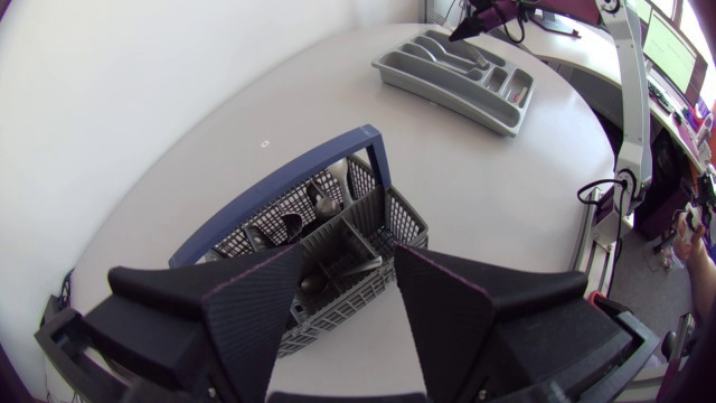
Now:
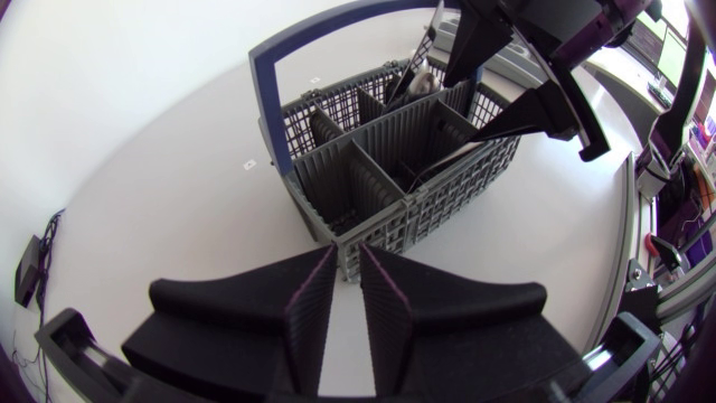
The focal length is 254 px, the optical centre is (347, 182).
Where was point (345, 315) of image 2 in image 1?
[291, 368]
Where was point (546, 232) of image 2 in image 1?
hidden
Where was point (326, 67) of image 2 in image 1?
[275, 125]
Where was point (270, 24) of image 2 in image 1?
[224, 74]
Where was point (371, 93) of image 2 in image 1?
[291, 202]
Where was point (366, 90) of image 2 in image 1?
[284, 202]
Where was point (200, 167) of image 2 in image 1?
[179, 243]
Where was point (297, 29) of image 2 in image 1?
[188, 252]
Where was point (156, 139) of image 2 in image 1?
[139, 208]
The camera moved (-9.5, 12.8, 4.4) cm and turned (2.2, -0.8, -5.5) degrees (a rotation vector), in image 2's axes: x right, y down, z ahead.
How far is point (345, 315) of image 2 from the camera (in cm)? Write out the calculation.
Match in image 1: (291, 368)
Lens distortion: too large to triangulate
Depth ≈ 22.0 cm
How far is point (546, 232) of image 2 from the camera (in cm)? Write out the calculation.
Match in image 1: hidden, so can't triangulate
Depth ≈ 24.0 cm
